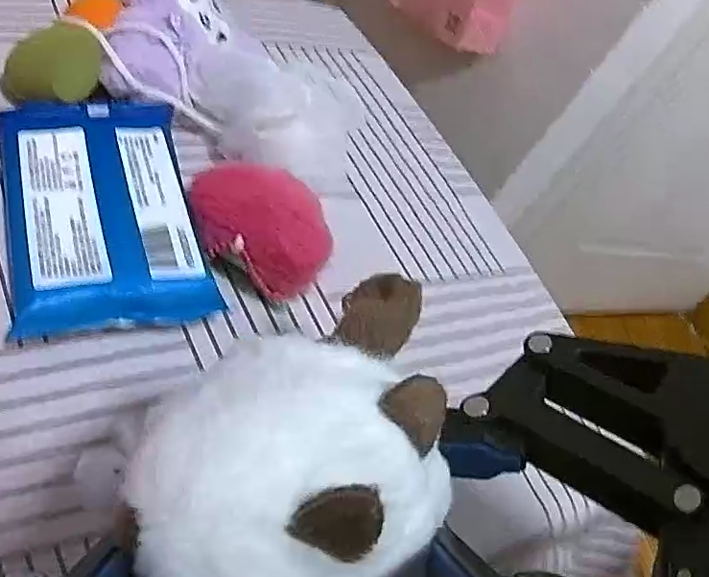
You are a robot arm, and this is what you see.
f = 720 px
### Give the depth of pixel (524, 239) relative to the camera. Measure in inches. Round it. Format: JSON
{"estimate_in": 46}

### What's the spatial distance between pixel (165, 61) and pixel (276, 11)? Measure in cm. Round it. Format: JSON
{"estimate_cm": 17}

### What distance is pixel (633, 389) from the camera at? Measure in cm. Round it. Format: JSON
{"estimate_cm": 18}

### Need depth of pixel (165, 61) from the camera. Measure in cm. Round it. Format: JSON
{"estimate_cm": 32}

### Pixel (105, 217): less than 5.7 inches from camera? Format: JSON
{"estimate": false}

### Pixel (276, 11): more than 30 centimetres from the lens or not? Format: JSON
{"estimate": true}

